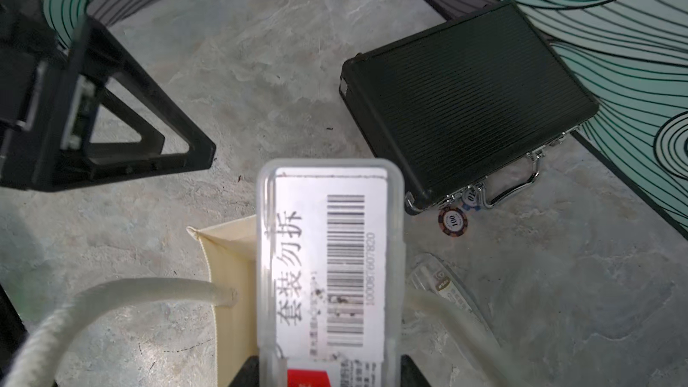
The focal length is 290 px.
On a centred gripper, which side is a bumper pad against the black briefcase least needed, right or left?
Answer: Left.
Is the black briefcase neither right of the centre nor in the exact middle of the photo?
Answer: No.
Facing the lens head-on, would the poker chip near (450, 216) be off to your left or right?
Answer: Left.
If you faced the camera, which of your ears, right or left, would be farther from the poker chip near (450, 216)?
Answer: Right.
With a gradient filter shading the upper part of the frame, which of the black briefcase or the poker chip near (450, 216) receives heavier shading?
Answer: The black briefcase.
